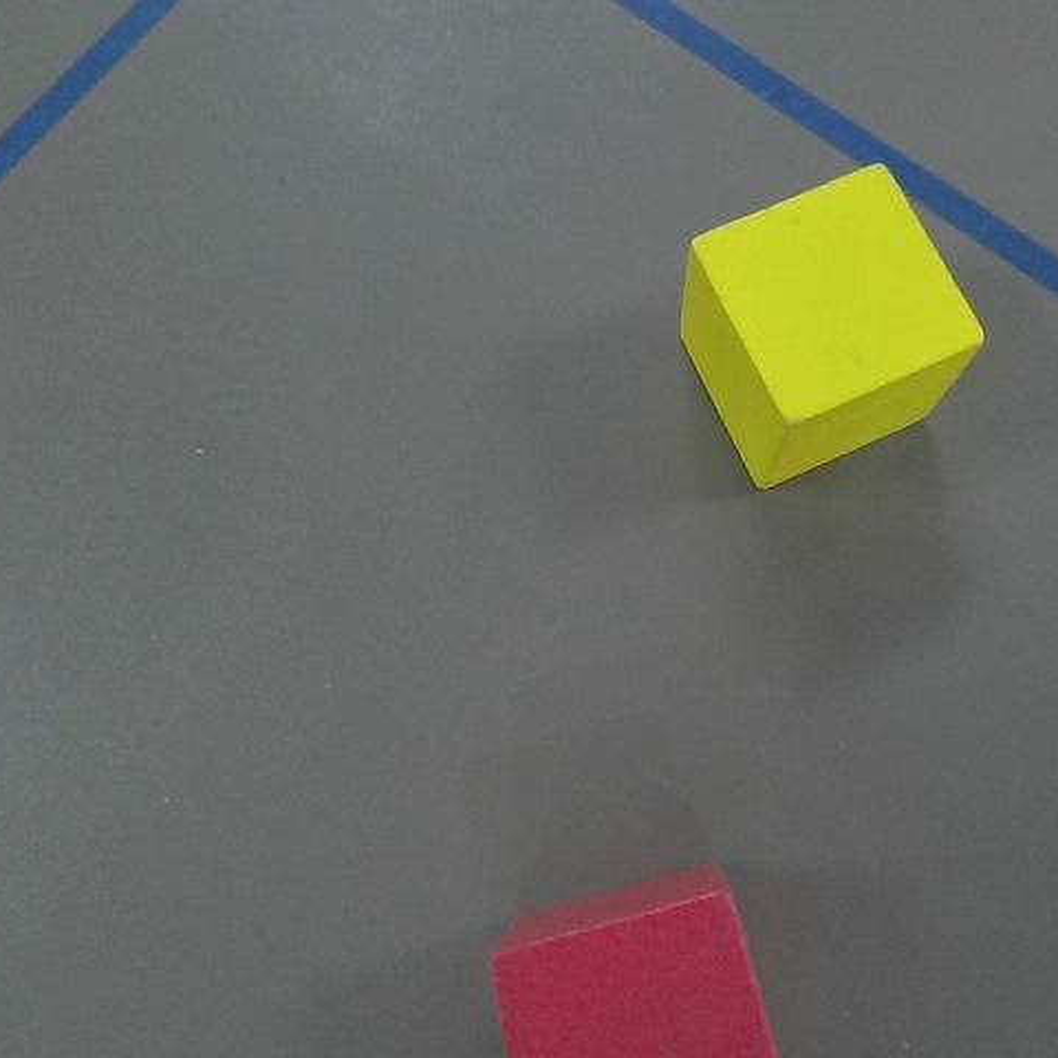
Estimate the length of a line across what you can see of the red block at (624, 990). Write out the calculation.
Physical size ≈ 5.1 cm
Endpoints: (498, 1022), (752, 958)
Apparent size = √((752 − 498)² + (1022 − 958)²) = 262 px
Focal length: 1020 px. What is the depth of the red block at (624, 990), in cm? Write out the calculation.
Distance from the camera = focal length × physical size ÷ apparent size = 1020 × 5.1 ÷ 262 = 19.9 cm
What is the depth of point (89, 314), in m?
0.281
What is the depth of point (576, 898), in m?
0.248
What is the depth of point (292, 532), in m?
0.268
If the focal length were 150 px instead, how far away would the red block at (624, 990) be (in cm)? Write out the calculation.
Distance from the camera = focal length × physical size ÷ apparent size = 150 × 5.1 ÷ 262 = 2.9 cm
